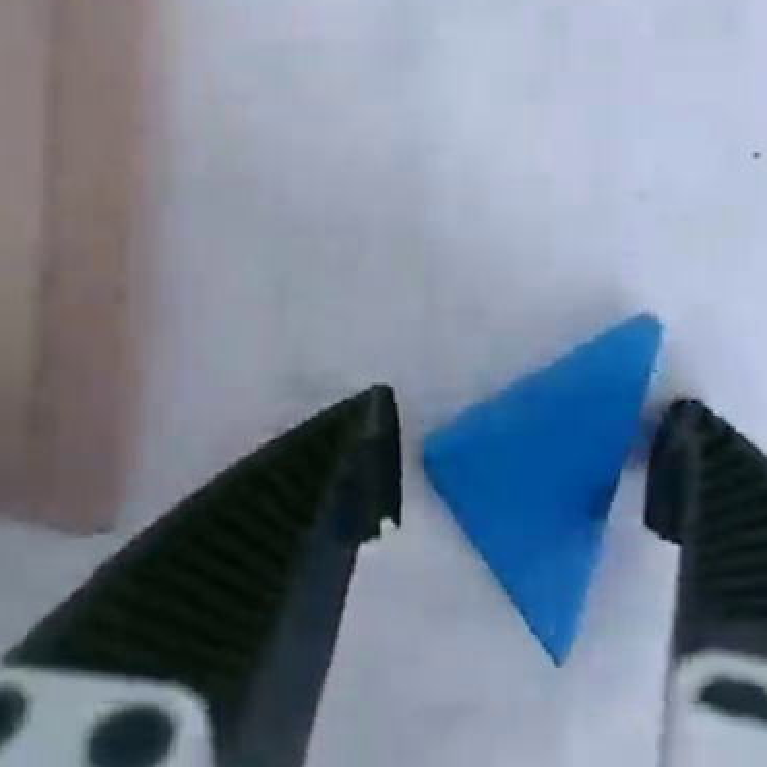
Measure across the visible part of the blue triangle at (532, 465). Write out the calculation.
Actual size ≈ 2.4 cm
Endpoints: (431, 432), (615, 493)
Size in the image = √((615 - 431)² + (493 - 432)²) = 194 px
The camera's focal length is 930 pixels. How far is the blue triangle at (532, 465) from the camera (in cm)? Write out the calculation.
Distance from the camera = focal length × actual size / size in the image = 930 × 2.4 / 194 = 11.5 cm
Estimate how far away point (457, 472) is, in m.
0.115
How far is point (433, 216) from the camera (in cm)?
11.4
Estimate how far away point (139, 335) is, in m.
0.123
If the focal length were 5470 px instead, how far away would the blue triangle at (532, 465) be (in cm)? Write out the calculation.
Distance from the camera = focal length × actual size / size in the image = 5470 × 2.4 / 194 = 67.7 cm
